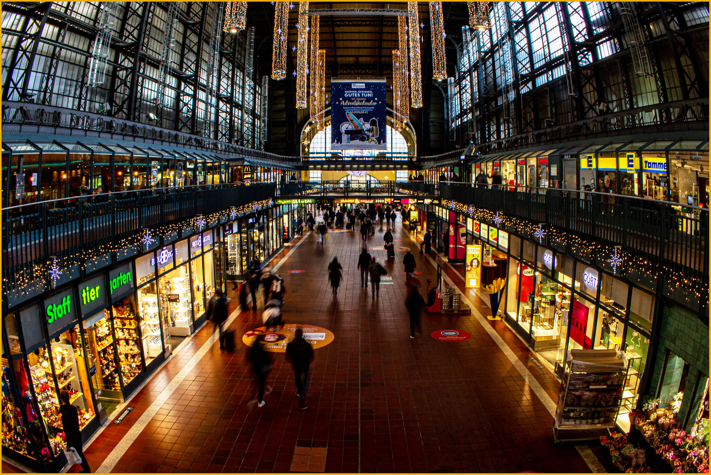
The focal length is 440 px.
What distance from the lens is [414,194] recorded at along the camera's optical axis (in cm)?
3222

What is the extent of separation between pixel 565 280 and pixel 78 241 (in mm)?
10644

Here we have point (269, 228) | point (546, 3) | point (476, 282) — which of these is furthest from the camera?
point (269, 228)

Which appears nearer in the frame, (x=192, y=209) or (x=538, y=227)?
(x=538, y=227)

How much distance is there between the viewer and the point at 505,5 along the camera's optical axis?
26078 millimetres

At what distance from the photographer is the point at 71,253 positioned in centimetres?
750

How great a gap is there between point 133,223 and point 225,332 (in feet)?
12.0

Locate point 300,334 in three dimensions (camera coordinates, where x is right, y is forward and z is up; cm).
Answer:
(-113, 903, -199)

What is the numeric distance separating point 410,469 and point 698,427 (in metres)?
4.04

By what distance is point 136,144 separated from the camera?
2023 centimetres

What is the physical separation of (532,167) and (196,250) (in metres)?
16.6

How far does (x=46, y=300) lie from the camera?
723 cm

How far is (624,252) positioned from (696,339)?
1.66 m

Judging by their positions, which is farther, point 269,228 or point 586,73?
point 269,228

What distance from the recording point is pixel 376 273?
1681cm

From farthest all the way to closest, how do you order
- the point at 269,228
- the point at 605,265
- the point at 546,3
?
the point at 269,228 → the point at 546,3 → the point at 605,265

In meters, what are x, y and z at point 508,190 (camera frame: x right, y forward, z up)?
(4.75, 13.58, 1.45)

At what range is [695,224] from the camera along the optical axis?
581 cm

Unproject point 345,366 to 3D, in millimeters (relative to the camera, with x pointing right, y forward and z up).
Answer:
(-258, 10945, -3212)

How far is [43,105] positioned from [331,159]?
140ft

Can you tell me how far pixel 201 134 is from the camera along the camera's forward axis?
32000 millimetres

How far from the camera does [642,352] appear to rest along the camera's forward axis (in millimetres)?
7488
